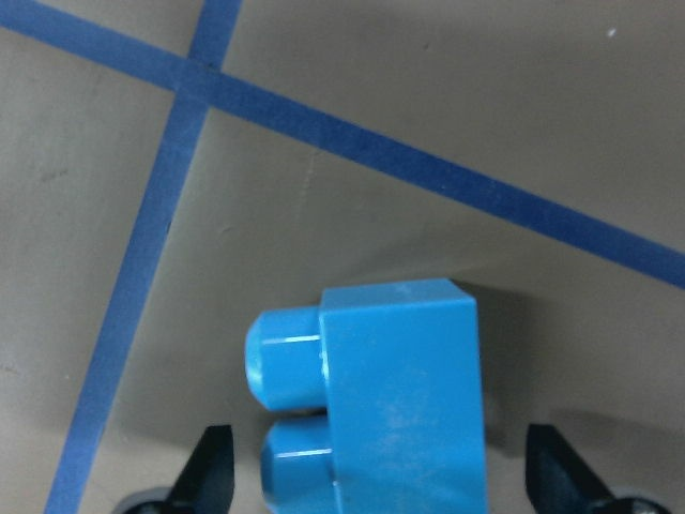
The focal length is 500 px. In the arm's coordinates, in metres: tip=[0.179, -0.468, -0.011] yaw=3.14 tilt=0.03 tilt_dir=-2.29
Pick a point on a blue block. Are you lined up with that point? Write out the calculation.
Blue block: pixel (383, 356)
Spot straight below the gripper: (383, 437)
Gap right in the image ≈ -0.003 m
Gap up in the image ≈ 0.038 m
Image right, in the arm's axes = (cos(yaw), sin(yaw)) = (cos(3.14), sin(3.14)) = (-1.000, 0.002)
Image up, in the arm's axes = (-sin(yaw), cos(yaw)) = (-0.002, -1.000)
Move = gap right × image right + gap up × image up = -0.003 × (-1.000, 0.002) + 0.038 × (-0.002, -1.000) = (0.003, -0.038) m
Goal = tip + move = (0.179, -0.468) + (0.003, -0.038) = (0.182, -0.506) m
Distance to move = √(0.003² + (-0.038)²) = 0.038 m
Lined up (within 0.02 m)? 0.038 ≥ 0.02, so no
